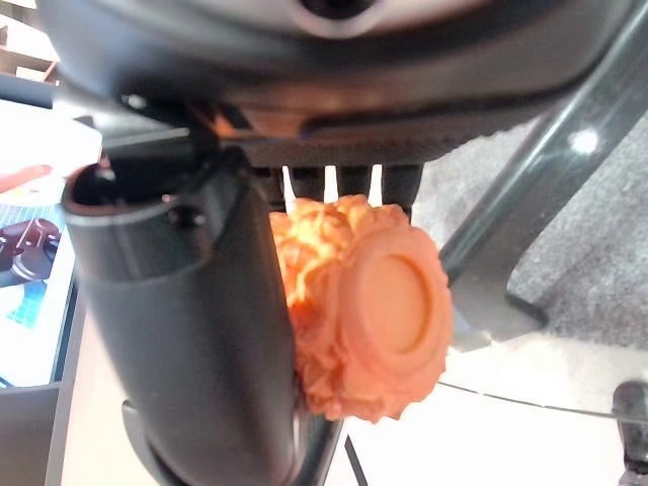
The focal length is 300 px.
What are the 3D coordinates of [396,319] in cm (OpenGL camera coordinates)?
(2.1, -1.9, -8.6)

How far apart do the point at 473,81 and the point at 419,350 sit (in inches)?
2.73

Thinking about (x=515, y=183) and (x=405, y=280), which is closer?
(x=405, y=280)

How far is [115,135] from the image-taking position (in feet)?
0.150

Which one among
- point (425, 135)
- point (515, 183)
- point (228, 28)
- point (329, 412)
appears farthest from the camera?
point (515, 183)

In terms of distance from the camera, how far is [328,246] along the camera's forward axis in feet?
0.273

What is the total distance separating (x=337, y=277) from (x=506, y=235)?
22.2cm

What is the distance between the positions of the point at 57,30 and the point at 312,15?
3.3 centimetres

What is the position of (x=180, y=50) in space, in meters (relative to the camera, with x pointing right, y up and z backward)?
(-0.019, 0.026, -0.040)

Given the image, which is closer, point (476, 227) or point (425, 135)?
point (425, 135)

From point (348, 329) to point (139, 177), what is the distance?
0.057 meters

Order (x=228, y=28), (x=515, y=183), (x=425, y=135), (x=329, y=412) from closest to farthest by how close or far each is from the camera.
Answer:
1. (x=228, y=28)
2. (x=425, y=135)
3. (x=329, y=412)
4. (x=515, y=183)

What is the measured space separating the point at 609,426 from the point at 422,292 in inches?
24.16

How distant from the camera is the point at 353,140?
0.061 meters

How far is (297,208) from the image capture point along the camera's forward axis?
97mm

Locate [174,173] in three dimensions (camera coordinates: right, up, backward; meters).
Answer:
(-0.023, 0.012, -0.047)

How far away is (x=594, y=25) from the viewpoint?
0.141 feet

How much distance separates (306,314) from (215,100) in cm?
5.2

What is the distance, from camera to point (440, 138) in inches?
2.38

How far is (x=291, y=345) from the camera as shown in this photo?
0.070 meters

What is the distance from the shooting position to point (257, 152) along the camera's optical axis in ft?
0.234

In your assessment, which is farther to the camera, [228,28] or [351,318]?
[351,318]

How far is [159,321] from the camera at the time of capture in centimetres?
4.7
